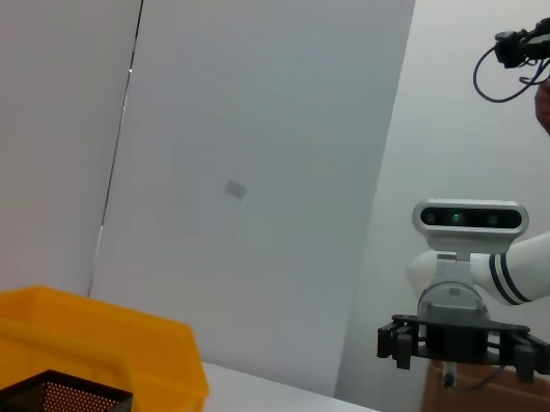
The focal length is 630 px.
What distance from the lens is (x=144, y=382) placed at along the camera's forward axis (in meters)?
0.638

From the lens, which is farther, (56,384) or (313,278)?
(313,278)

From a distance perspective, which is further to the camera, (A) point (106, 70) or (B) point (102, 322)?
(A) point (106, 70)

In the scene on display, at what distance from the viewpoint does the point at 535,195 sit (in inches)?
108.81

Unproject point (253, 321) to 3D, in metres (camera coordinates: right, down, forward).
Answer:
(-0.033, 0.176, 0.962)

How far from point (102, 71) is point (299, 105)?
28.9cm

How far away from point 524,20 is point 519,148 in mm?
539

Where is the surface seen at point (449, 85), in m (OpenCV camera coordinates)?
(0.756, -0.522, 2.789)

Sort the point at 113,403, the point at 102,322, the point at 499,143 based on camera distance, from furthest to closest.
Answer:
the point at 499,143 > the point at 102,322 > the point at 113,403

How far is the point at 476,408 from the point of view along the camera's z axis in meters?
2.579

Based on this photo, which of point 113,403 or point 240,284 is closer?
point 113,403

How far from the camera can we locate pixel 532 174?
276.4 cm

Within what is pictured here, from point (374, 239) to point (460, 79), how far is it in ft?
2.576

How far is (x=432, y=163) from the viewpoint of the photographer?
9.235 feet

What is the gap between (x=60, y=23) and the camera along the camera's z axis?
77.8 centimetres

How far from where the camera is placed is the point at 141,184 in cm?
98.4

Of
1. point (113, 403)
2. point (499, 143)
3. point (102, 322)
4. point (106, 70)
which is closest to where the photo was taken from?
point (113, 403)

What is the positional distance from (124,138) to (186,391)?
48.5 cm

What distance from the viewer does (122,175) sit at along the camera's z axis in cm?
98.8

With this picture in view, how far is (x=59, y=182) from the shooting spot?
846mm

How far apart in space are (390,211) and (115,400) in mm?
2480

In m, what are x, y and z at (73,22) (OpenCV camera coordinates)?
(-0.256, -0.233, 0.806)

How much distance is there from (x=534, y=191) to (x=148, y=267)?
221.5 cm
